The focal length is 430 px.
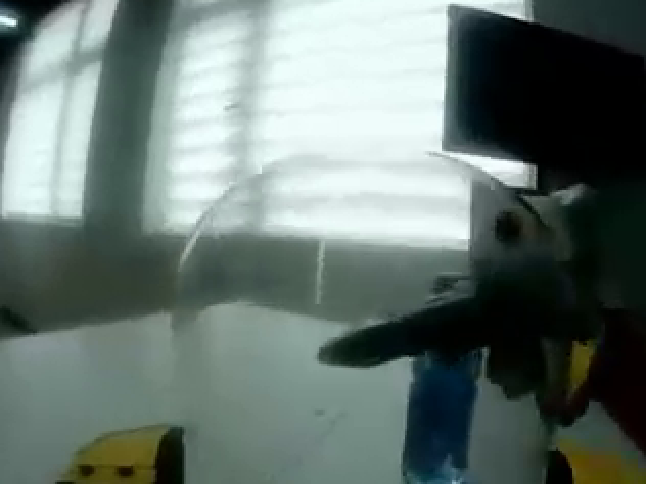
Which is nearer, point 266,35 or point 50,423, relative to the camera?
point 50,423

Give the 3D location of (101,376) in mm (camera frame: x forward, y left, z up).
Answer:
(629, 375, -217)

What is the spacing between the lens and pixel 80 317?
2.355 metres

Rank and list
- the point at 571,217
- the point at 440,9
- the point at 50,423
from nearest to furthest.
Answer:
the point at 571,217 < the point at 50,423 < the point at 440,9

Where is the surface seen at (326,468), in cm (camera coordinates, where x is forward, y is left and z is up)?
(43.4, 0.2, -25.1)

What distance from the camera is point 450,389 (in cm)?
36.1

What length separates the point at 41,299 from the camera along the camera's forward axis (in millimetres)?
2596

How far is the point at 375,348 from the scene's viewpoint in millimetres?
262

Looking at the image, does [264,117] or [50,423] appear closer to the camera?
[50,423]

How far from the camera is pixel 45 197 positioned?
2.527 metres

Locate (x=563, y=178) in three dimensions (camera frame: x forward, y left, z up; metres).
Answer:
(0.961, -0.598, 0.166)

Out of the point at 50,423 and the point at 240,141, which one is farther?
the point at 240,141

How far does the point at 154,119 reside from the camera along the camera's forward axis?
1.988m

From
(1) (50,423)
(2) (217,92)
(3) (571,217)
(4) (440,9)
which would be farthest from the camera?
(2) (217,92)

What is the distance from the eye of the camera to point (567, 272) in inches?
9.50

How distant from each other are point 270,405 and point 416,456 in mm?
275

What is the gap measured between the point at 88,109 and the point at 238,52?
3.888 ft

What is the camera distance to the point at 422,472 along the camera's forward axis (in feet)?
1.224

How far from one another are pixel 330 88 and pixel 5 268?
3.128 meters

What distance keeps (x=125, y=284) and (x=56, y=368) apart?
1597mm

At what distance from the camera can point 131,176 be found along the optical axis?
81.54 inches

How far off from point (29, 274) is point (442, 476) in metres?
3.266

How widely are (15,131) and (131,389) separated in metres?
3.366
